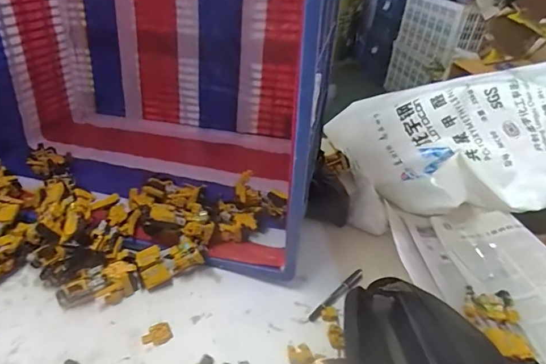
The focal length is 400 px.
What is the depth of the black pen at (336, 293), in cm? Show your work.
Edge pixels: (307, 320), (362, 272)
Actual span across the line of sight ≈ 10.9 cm
Span in the image = √((362 - 307)² + (320 - 272)²) = 73 px
Depth = focal length · actual span / span in the image = 400 · 10.9 / 73 = 59.7 cm
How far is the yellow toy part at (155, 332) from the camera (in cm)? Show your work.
Edge pixels: (141, 336), (173, 336)
Actual span across the line of sight ≈ 4.1 cm
Span in the image = 173 - 141 = 32 px
Depth = focal length · actual span / span in the image = 400 · 4.1 / 32 = 51.2 cm
